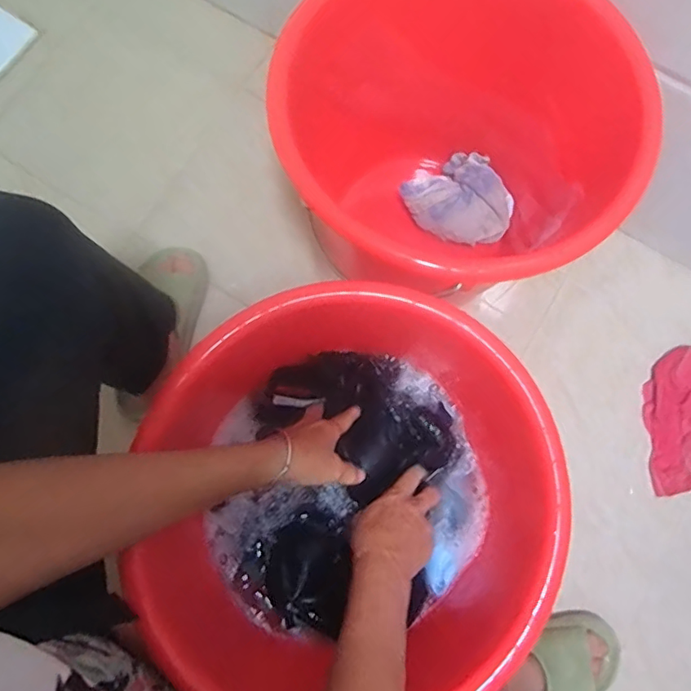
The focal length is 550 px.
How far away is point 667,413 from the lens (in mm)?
775

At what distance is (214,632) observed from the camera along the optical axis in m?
0.55

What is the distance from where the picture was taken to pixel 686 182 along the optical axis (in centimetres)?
64.5

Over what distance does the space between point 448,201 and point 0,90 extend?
744 mm

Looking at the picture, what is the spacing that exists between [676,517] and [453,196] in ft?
1.77

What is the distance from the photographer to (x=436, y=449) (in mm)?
590

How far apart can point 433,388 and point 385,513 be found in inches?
5.68

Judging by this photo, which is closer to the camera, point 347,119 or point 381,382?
point 381,382

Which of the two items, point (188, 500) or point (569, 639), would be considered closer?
point (188, 500)

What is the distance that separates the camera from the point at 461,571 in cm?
56.4

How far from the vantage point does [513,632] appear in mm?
425

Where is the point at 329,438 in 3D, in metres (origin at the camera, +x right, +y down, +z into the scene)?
(-0.015, 0.088, 0.519)

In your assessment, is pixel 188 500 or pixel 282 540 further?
pixel 282 540

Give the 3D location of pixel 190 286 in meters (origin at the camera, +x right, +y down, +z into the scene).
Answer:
(-0.219, -0.084, 0.773)

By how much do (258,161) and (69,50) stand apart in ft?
1.28

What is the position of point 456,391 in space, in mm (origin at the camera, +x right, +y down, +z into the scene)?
(129, 53, 630)

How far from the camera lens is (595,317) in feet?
2.71

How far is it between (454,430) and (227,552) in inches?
10.57

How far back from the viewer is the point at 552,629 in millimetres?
684

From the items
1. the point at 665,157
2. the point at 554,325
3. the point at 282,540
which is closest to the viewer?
the point at 282,540

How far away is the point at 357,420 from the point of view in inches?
23.29

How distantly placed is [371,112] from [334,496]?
513 millimetres

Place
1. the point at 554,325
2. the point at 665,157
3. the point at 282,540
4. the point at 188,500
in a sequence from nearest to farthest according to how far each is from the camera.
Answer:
1. the point at 188,500
2. the point at 282,540
3. the point at 665,157
4. the point at 554,325
